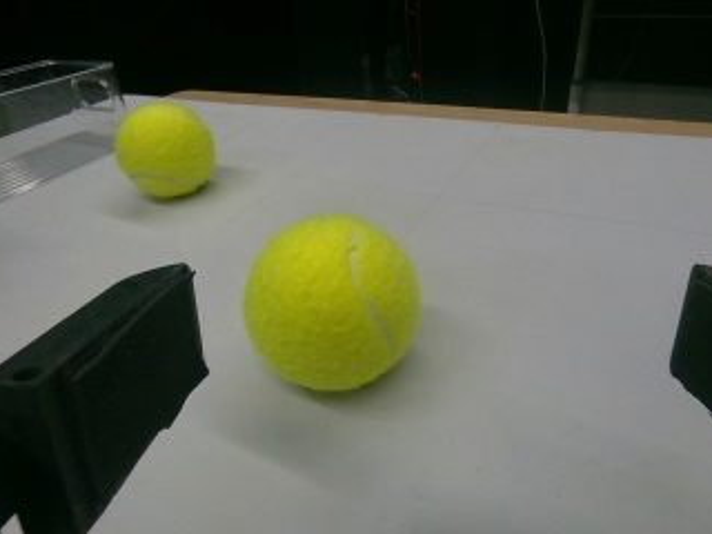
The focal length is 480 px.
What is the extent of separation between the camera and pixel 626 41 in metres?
1.36

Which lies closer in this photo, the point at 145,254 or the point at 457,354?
the point at 457,354

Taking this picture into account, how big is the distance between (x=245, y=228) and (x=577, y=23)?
148.2 cm

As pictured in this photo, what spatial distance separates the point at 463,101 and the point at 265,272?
1779 mm

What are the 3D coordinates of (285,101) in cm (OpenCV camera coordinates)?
(-8.1, -19.5, 57.7)

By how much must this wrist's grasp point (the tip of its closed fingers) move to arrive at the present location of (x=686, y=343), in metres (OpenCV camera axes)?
(0.041, 0.005, -0.029)

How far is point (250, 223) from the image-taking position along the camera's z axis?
323 millimetres

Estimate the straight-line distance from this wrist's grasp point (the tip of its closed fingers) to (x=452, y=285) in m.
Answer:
0.14

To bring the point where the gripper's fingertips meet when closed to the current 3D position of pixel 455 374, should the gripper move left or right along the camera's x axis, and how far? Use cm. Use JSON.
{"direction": "right", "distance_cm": 2.3}

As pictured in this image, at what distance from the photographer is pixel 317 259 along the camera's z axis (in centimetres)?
16.1

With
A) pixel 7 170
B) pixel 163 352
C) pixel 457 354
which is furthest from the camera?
pixel 7 170

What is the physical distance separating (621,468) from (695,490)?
0.071 feet

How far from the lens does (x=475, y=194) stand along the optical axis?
1.050ft

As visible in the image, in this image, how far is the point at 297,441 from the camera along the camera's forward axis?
18.0 cm

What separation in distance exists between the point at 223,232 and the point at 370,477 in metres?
0.20

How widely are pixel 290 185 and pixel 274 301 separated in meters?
0.21

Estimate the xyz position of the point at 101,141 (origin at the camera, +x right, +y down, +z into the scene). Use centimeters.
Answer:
(-24.3, -12.0, 48.1)

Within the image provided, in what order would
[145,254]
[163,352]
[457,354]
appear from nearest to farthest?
1. [163,352]
2. [457,354]
3. [145,254]

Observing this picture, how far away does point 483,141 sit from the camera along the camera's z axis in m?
0.39

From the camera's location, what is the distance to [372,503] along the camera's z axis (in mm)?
156

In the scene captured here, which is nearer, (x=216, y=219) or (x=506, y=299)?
(x=506, y=299)

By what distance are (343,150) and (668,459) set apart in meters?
0.33

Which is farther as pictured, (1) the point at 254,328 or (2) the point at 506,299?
(2) the point at 506,299

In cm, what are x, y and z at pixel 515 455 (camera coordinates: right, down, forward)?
(5.5, 6.5, 16.3)

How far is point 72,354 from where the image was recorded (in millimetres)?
63

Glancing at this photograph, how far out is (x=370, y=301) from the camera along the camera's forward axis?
160 millimetres

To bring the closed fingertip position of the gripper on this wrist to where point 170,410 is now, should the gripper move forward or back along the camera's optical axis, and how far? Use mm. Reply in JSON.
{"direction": "back", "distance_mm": 29}
